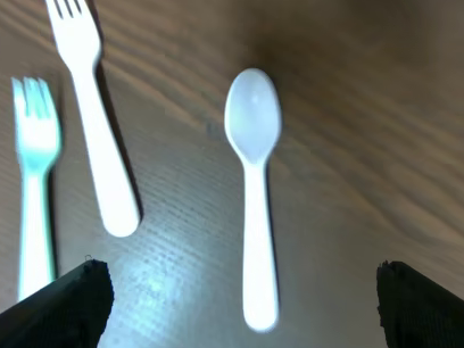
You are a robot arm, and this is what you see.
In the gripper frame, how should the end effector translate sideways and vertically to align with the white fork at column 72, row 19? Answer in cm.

left 10.3 cm, up 4.5 cm

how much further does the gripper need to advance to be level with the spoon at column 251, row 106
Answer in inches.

about 5.5 in

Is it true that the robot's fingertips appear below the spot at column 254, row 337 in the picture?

no

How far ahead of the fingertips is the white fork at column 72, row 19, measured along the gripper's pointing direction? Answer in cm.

about 16.6 cm

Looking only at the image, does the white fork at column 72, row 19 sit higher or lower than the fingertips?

higher

